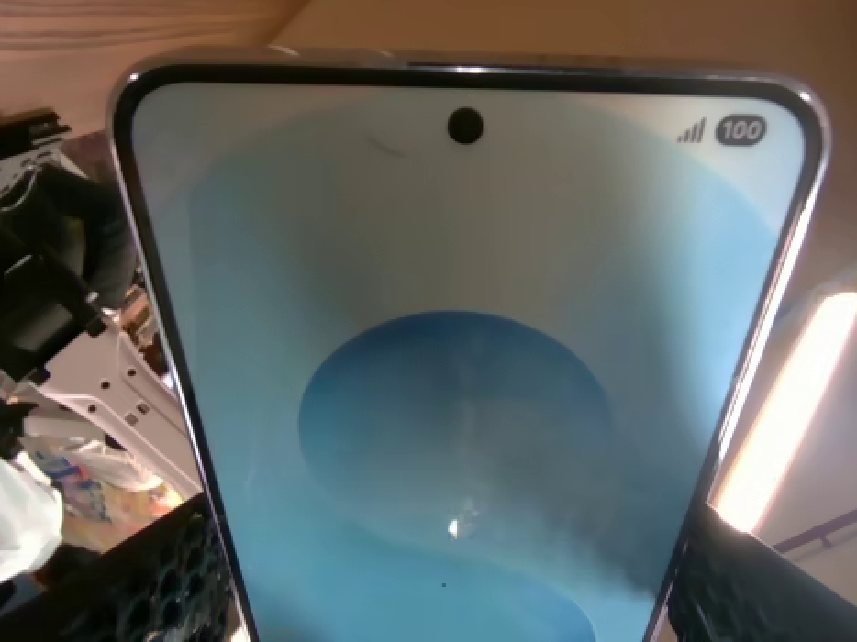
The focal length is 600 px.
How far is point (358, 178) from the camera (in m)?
0.063
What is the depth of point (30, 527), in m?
2.011
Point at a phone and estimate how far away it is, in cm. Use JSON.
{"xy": [467, 248], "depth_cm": 6.7}
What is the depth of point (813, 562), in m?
2.142
